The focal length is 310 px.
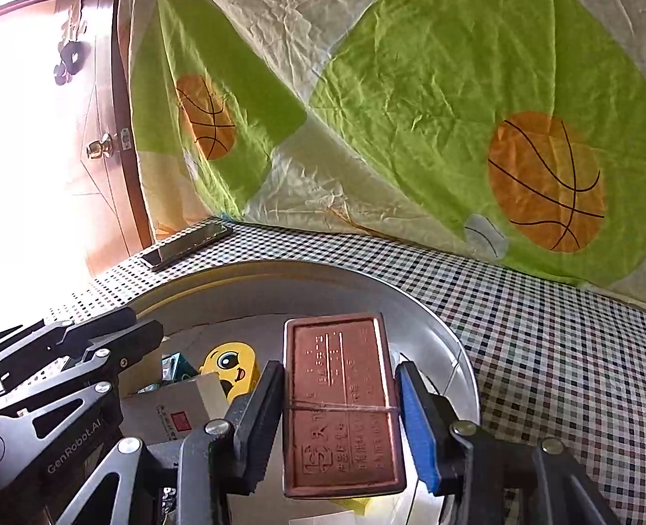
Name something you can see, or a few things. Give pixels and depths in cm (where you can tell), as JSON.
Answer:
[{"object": "tray", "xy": [454, 345], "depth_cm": 16.6}, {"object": "small white box", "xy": [175, 407]}, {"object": "flat copper-coloured box", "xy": [343, 404], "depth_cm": 10.1}]

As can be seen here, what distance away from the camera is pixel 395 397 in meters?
0.101

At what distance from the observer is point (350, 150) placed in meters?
0.393

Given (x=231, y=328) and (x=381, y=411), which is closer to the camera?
(x=381, y=411)

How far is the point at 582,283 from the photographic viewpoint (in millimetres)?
294

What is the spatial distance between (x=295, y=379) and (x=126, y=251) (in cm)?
87.4

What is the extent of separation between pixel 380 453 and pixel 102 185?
0.939 meters

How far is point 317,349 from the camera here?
0.119 m

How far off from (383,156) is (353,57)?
13.6 cm

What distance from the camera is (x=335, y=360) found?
0.376 feet

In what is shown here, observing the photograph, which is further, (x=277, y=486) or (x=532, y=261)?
(x=532, y=261)

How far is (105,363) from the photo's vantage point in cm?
10.9

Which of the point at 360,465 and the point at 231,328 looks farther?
the point at 231,328

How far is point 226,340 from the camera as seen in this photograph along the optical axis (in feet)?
0.853

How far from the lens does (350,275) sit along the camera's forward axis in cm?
24.1

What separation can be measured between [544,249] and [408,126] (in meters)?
0.223

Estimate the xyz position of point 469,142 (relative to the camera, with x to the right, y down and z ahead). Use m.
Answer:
(0.161, -0.138, 0.297)

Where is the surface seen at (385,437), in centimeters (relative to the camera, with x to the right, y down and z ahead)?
(2.1, 5.9, 9.1)
